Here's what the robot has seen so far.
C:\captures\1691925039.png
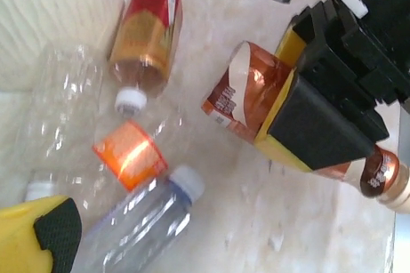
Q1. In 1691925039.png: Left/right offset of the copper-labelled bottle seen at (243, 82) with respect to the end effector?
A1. left by 0.004 meters

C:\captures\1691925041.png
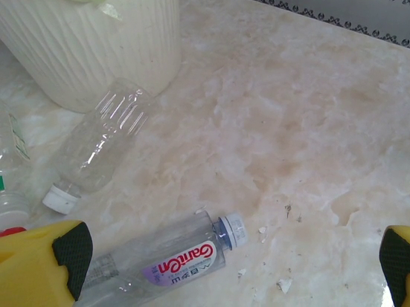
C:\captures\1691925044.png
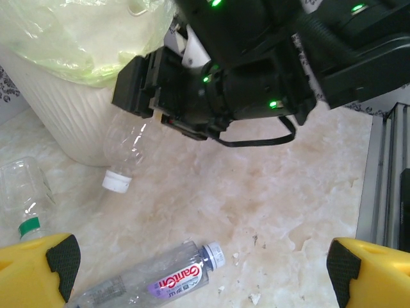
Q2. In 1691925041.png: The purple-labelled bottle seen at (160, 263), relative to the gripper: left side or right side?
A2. left

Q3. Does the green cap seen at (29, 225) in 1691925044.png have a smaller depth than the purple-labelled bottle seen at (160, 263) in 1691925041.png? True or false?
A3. false

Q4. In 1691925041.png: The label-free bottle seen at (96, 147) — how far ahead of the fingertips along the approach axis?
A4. approx. 0.218 meters

